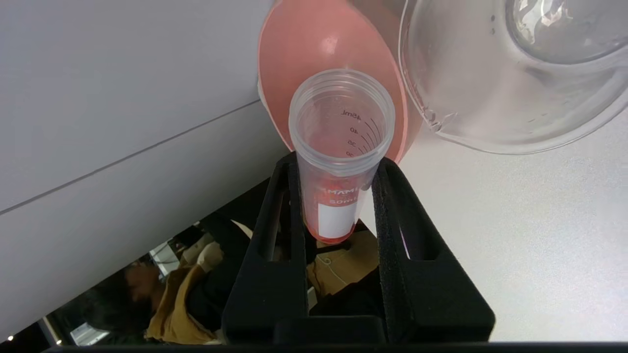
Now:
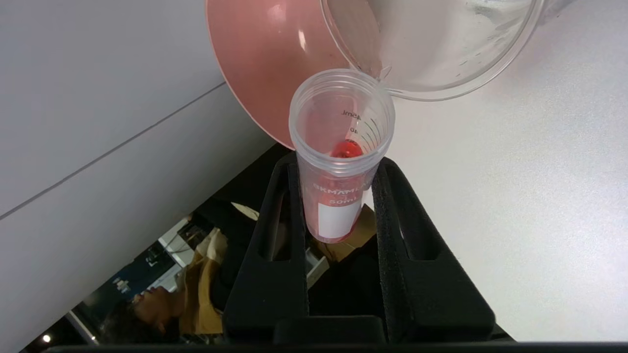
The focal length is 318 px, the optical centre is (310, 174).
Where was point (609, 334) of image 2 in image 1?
out of view
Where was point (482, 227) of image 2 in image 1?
[500, 281]
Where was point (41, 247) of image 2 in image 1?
[44, 242]
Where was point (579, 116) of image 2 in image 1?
[620, 184]
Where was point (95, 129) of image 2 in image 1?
[125, 131]
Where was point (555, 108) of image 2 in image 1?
[596, 173]
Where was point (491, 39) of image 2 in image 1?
[538, 99]
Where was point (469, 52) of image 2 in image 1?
[513, 108]
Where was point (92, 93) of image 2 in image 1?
[131, 97]
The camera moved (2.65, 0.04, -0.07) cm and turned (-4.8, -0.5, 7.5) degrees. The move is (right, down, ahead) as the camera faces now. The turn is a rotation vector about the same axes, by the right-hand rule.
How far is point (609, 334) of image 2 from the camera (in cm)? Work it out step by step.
Same point in image 1: out of view, so can't triangulate
Depth by eye ~ 27.6 cm
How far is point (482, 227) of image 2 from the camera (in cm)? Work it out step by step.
Same point in image 1: (500, 281)
Lens distortion: small
Corrected for the turn = (500, 281) rotated by (4.8, 0.5, -7.5) degrees = (510, 227)
Shift in x = 510 - 482 = 28 px
Pixels from centre = 510 - 310 = 200 px
Depth = (focal length * move right - pixels from centre * move ahead) / shift = (318 * 2.65 - 200 * (-0.07)) / 28 = (842.7 - (-14)) / 28 = 856.7 / 28 = 30.6 cm
